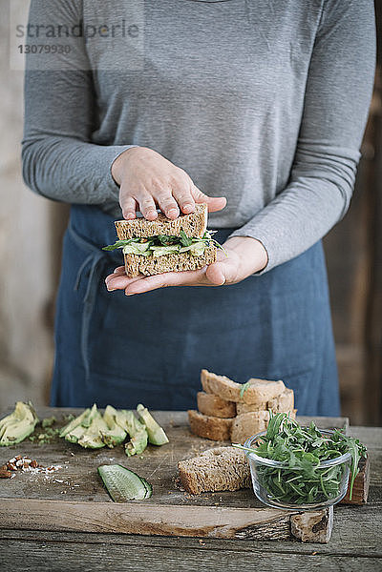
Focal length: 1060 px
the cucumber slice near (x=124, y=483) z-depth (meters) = 1.26
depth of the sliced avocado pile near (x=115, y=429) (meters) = 1.40
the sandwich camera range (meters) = 1.37
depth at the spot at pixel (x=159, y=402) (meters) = 1.62
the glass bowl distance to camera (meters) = 1.17
